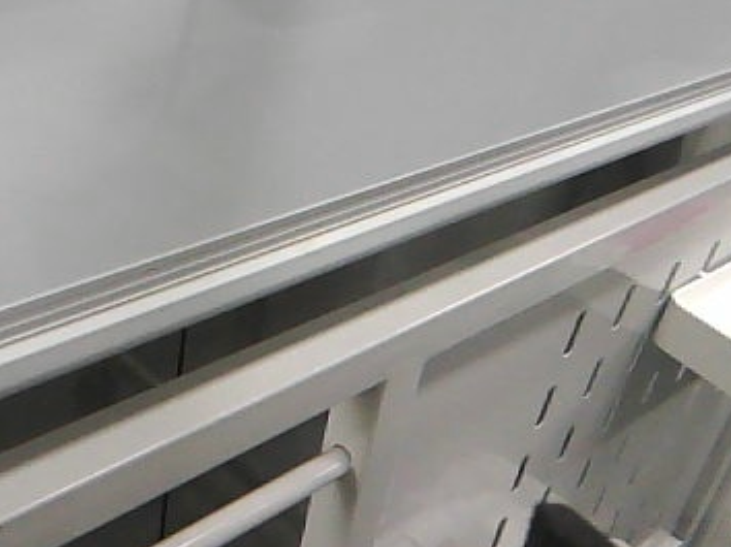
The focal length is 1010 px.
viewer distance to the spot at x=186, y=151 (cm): 22
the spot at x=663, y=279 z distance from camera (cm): 50
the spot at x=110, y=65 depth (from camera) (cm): 19
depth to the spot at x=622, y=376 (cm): 53
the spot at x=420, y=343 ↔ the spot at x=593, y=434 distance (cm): 25
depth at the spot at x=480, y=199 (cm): 31
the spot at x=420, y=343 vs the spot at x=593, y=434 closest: spot at x=420, y=343
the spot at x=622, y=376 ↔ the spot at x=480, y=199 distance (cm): 26
